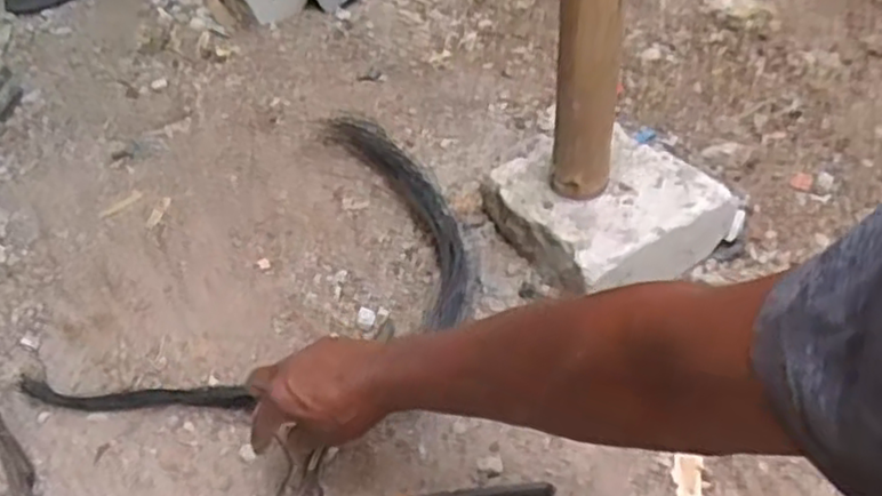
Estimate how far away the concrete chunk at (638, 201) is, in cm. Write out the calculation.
Opposite edges: (498, 230), (731, 192)
Real size ≈ 25.0 cm
Size in the image = √((731 − 498)² + (230 − 192)²) = 236 px
Focal length ≈ 780 px
Depth = focal length × real size / size in the image = 780 × 25.0 / 236 = 82.6 cm
